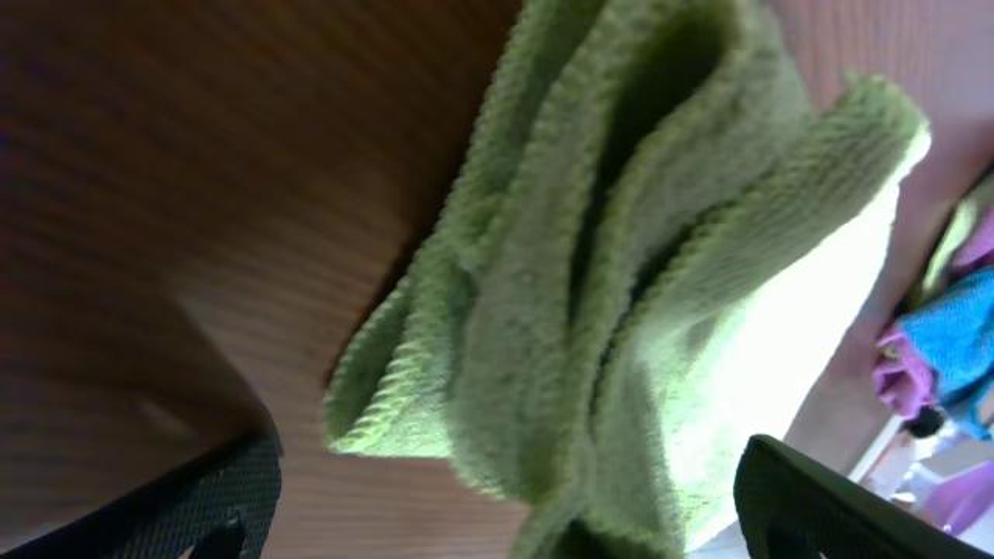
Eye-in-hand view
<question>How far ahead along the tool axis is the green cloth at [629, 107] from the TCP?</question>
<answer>21 mm.</answer>
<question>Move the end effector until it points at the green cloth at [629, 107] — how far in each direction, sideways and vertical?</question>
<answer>Right by 23 mm; up by 61 mm.</answer>
